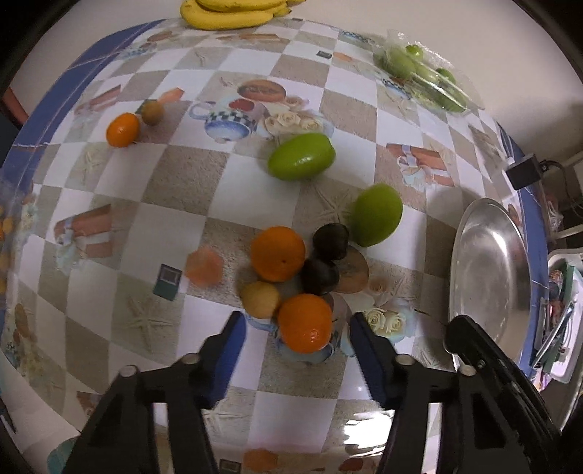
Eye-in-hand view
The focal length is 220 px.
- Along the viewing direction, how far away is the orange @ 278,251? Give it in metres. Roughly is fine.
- ~0.14 metres
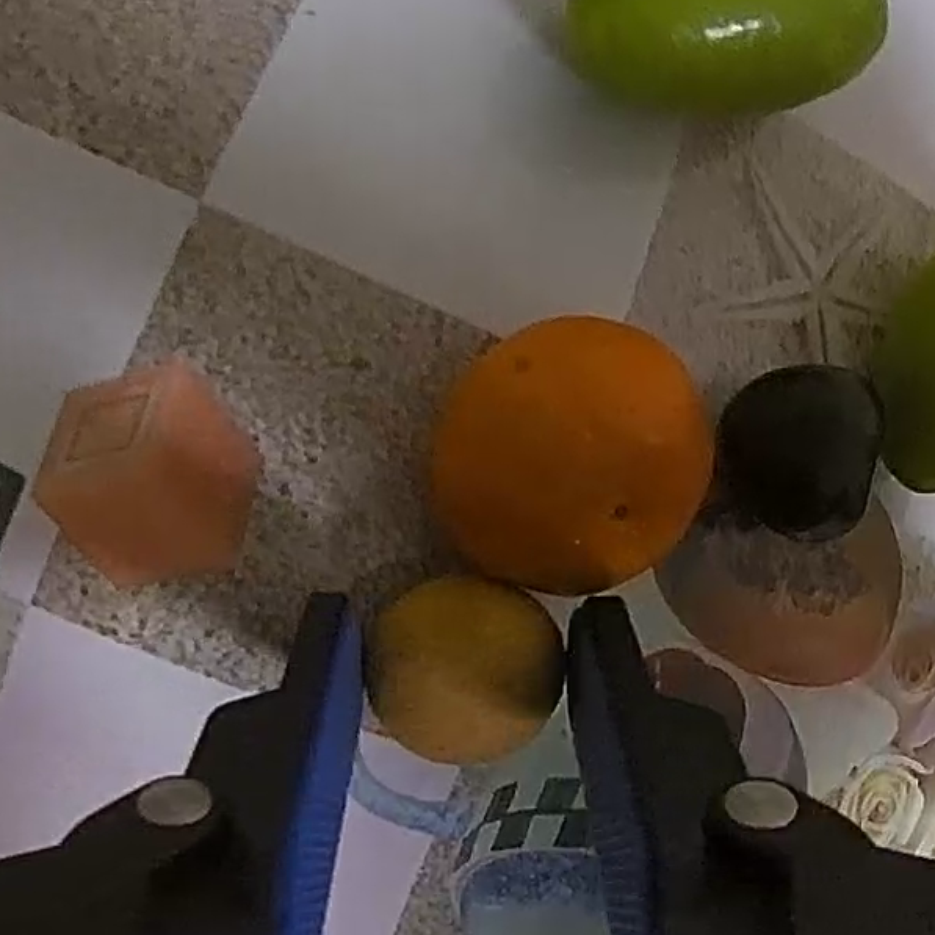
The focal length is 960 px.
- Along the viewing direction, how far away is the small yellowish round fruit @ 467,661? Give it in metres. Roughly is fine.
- ~0.12 metres
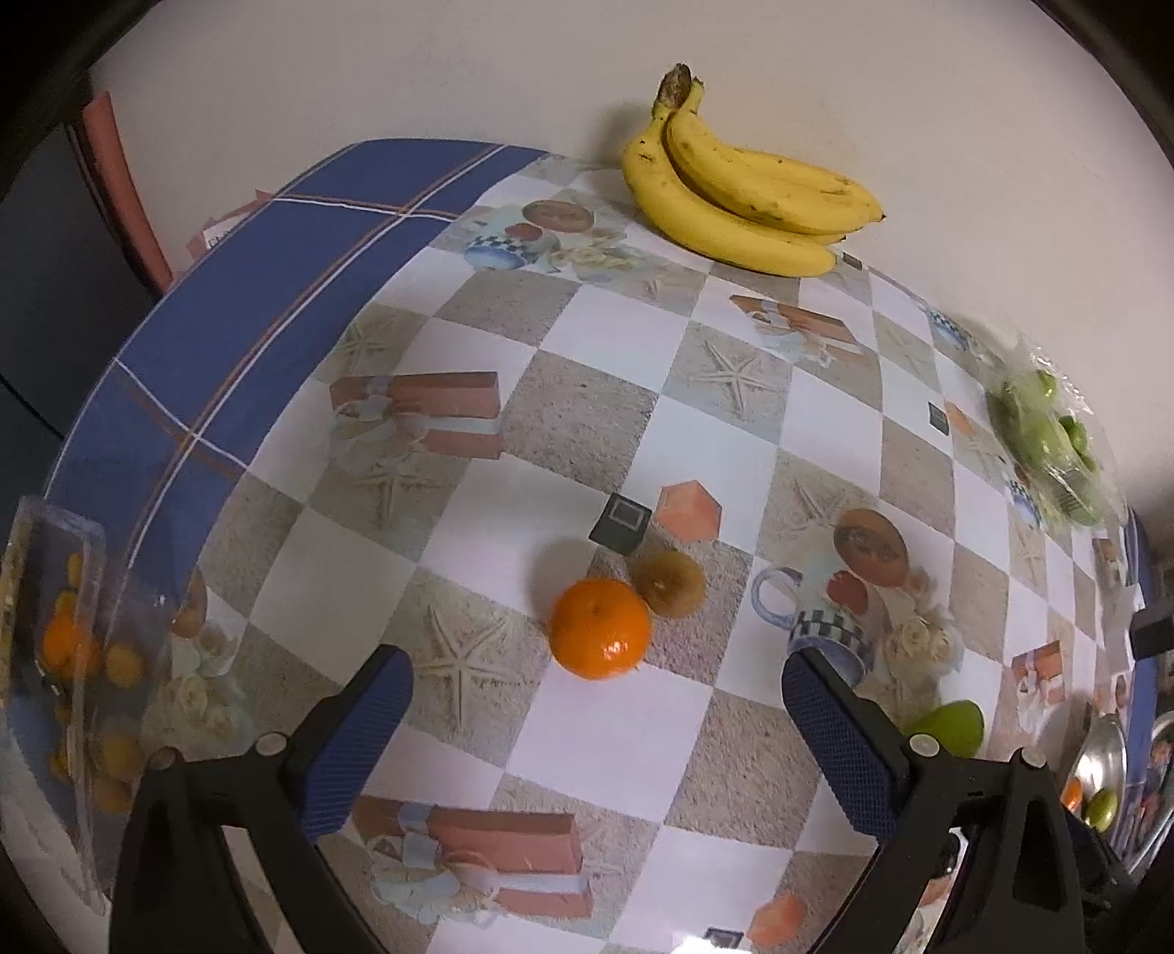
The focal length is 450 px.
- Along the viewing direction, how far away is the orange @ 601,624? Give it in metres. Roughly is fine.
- ~0.15 metres
